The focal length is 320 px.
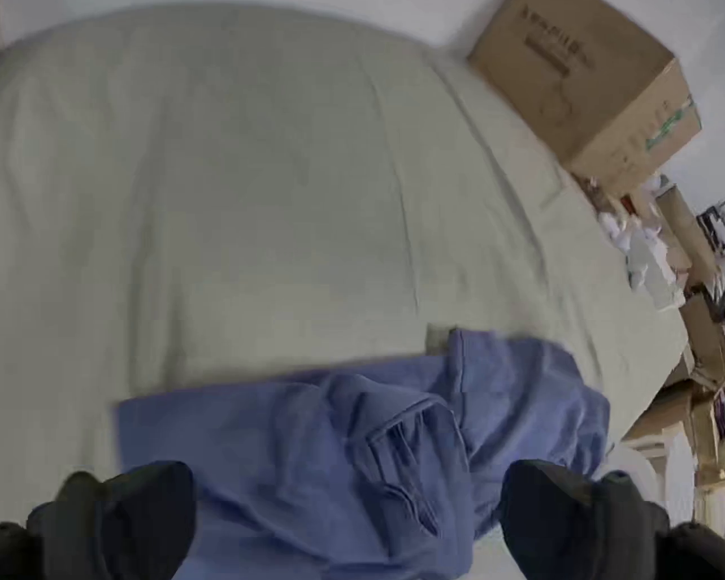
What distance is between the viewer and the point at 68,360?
0.524 feet

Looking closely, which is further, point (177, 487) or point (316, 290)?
point (316, 290)

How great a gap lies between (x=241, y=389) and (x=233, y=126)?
289mm

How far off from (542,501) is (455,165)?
48.2 cm

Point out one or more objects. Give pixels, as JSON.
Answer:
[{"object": "shirt", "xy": [356, 473]}]

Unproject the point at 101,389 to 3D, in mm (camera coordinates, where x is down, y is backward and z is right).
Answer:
(63, -164, -178)

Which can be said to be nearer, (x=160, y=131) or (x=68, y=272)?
(x=68, y=272)

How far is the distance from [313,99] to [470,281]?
1.064 feet

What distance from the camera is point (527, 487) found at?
0.074 metres

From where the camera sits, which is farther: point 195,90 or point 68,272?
point 195,90

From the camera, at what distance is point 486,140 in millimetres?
585

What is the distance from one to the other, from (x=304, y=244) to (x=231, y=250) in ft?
0.212

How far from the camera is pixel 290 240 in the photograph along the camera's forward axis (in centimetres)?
27.7

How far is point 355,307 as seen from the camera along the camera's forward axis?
0.274 metres

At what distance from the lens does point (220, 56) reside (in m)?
0.385

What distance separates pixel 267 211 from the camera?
0.282m

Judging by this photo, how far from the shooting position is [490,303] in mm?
351

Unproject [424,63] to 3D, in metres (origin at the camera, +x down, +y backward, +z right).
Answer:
(-0.593, -0.703, 0.164)
